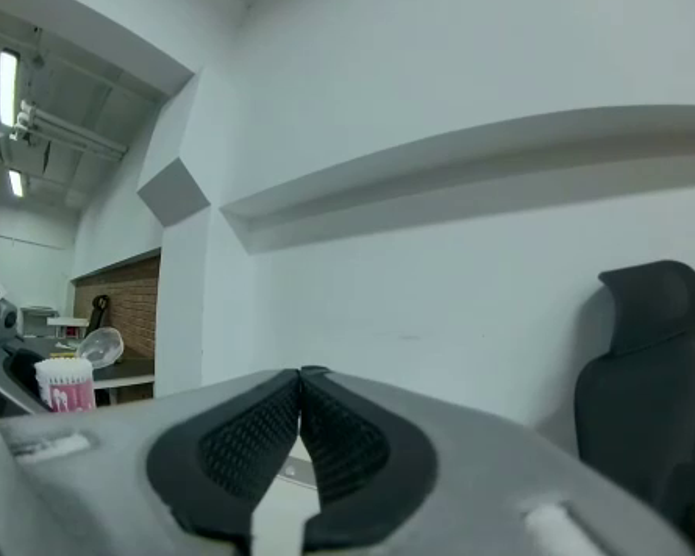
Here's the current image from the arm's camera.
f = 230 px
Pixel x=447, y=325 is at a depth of 59 centimetres.
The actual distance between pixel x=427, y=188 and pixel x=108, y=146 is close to 342 centimetres.
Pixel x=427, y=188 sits 63 centimetres from the camera.
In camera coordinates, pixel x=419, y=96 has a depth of 49 centimetres.
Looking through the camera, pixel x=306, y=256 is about 77 centimetres away.
